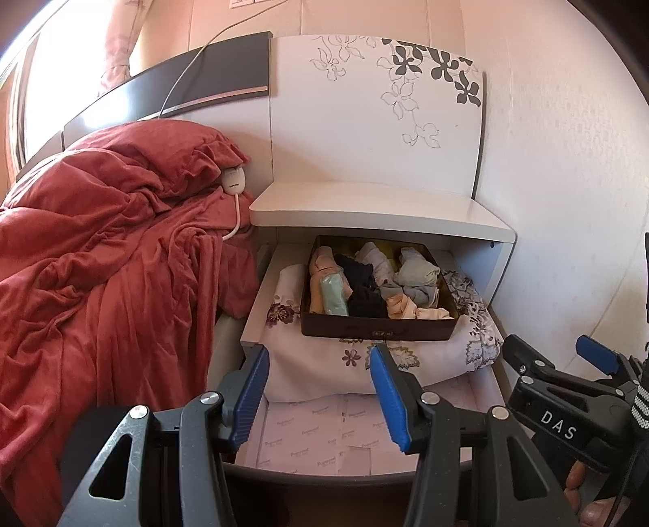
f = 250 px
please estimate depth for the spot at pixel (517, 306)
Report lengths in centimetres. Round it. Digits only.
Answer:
39
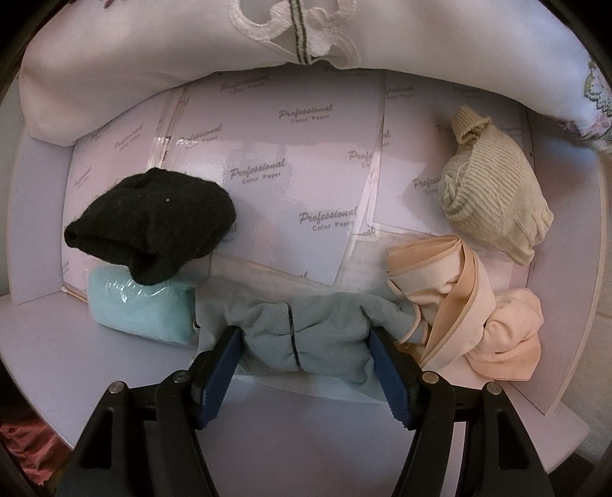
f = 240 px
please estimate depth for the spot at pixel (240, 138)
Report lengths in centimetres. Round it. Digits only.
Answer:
18
